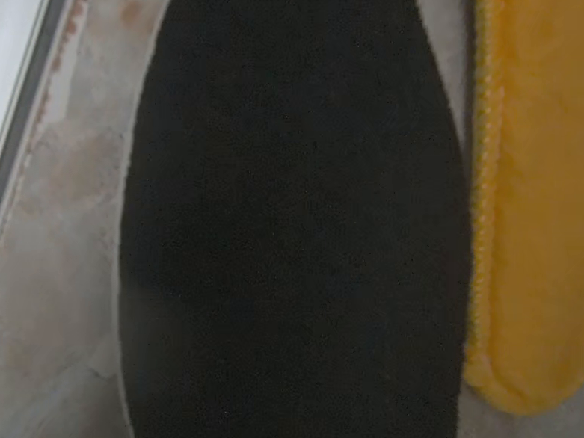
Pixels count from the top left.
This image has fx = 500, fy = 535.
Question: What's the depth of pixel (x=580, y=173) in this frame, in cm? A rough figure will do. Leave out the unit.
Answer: 14

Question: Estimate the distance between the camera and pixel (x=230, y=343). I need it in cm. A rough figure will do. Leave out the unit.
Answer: 10

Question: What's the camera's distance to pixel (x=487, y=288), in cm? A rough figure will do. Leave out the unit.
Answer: 14

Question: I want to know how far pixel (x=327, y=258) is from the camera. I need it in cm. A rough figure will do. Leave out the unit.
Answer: 11

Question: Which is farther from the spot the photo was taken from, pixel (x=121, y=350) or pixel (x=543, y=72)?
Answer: pixel (x=543, y=72)

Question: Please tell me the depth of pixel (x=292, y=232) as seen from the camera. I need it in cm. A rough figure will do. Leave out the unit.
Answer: 10

